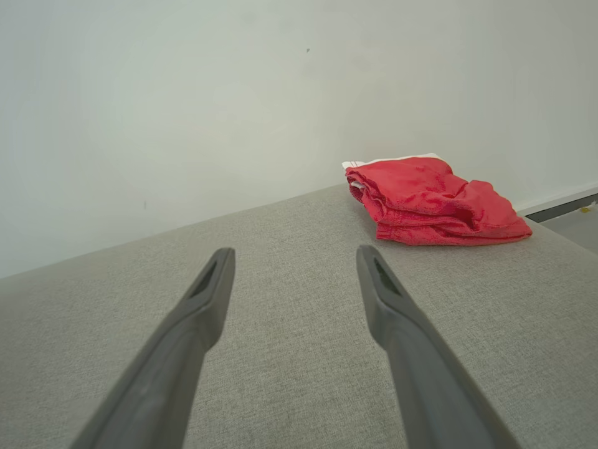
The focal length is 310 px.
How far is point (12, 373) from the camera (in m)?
0.243
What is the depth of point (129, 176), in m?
0.570
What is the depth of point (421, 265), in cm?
27.5
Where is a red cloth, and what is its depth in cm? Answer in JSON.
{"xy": [429, 207], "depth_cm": 27.8}
